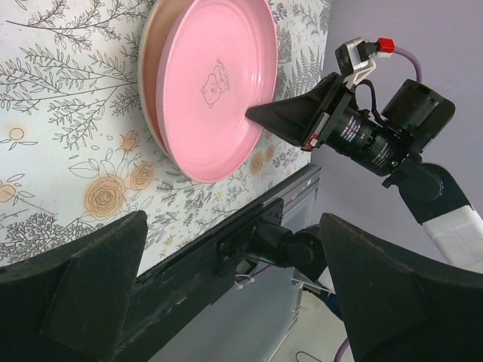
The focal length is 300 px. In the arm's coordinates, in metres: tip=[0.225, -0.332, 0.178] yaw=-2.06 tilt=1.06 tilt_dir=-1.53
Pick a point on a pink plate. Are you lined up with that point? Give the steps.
Pink plate: at (216, 72)
Spot straight below the gripper: (65, 160)
Gap right in the picture ≈ 0.167 m
Gap up in the picture ≈ 0.056 m
Picture right, in the arm's axes = (cos(yaw), sin(yaw)) = (cos(-2.06), sin(-2.06)) = (-0.470, -0.883)
Picture up, in the arm's axes = (-sin(yaw), cos(yaw)) = (0.883, -0.470)
Move = gap right × picture right + gap up × picture up = 0.167 × (-0.470, -0.883) + 0.056 × (0.883, -0.470) = (-0.029, -0.174) m
New position = tip + move = (0.225, -0.332) + (-0.029, -0.174) = (0.196, -0.506) m
Length of the move = √((-0.029)² + (-0.174)²) = 0.176 m
Lined up (within 0.02 m)? 0.176 ≥ 0.02, so no
